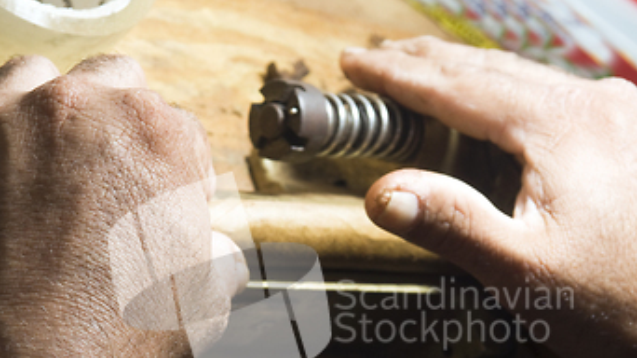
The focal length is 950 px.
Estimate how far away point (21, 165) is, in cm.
25.9
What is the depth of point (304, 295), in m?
0.327
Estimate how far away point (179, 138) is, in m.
0.276
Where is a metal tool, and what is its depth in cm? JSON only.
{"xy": [375, 137], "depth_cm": 34.6}
